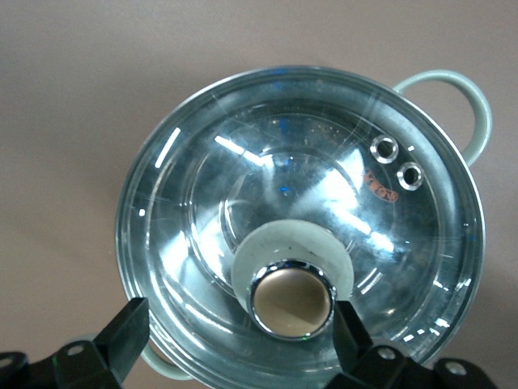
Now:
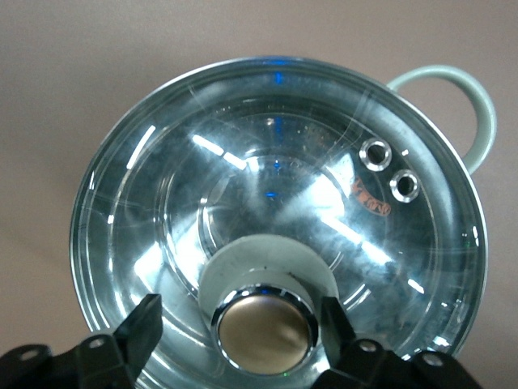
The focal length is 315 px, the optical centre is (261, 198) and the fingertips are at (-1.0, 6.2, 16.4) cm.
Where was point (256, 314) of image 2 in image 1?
[285, 284]
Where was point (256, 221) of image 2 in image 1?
[273, 213]
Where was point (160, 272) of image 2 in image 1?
[188, 261]
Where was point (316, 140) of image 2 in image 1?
[328, 138]
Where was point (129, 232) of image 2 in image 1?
[161, 224]
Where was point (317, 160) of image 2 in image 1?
[329, 155]
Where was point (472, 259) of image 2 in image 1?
[471, 243]
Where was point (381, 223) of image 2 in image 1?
[390, 208]
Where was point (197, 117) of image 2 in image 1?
[219, 121]
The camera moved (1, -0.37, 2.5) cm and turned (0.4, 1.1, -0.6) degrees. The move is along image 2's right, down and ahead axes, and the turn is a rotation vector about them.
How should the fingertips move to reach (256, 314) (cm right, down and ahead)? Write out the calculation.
Same point in image 1: (285, 284)
Lens distortion: small
Without the rotation = (285, 284) rotated by (-0.4, -1.1, 0.6) degrees = (278, 286)
Disparity in y = 286 − 314 = -28 px
Pixels from centre = 286 − 198 = 88 px
Depth = (focal length × move down − pixels from centre × move ahead) ÷ disparity = (315 × (-0.37) − 88 × 2.5) ÷ (-28) = (-116.55 − 220) ÷ (-28) = -336.55 ÷ (-28) = 12.0 cm
Right of the camera = (x − centre x) × depth ÷ focal length = (256 − 261) × 12.0 ÷ 315 = -0.2 cm
Down from the camera = (y − centre y) × depth ÷ focal length = (314 − 198) × 12.0 ÷ 315 = 4.4 cm
From the fingertips = (right, down, depth) − fingertips = (-0.2, 4.4, 12.0) − (-1.0, 6.2, 16.4) = (0.8, -1.8, -4.4) cm
Is that point where the fingertips would close? no
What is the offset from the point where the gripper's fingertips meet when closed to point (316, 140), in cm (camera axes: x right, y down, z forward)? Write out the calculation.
Same point in image 1: (328, 138)
Lens distortion: small
Without the rotation = (328, 138) rotated by (-0.4, -1.1, 0.6) degrees = (322, 141)
Disparity in x = 322 − 316 = 6 px, too small to triangulate
Depth by eye ≈ 22.0 cm
Right of the camera = (x − centre x) × depth ÷ focal length = (316 − 261) × 22.0 ÷ 315 = 3.8 cm
Down from the camera = (y − centre y) × depth ÷ focal length = (140 − 198) × 22.0 ÷ 315 = -4.1 cm
From the fingertips = (right, down, depth) − fingertips = (3.8, -4.1, 22.0) − (-1.0, 6.2, 16.4) = (4.8, -10.3, 5.6) cm
Is that point where the fingertips would close? no
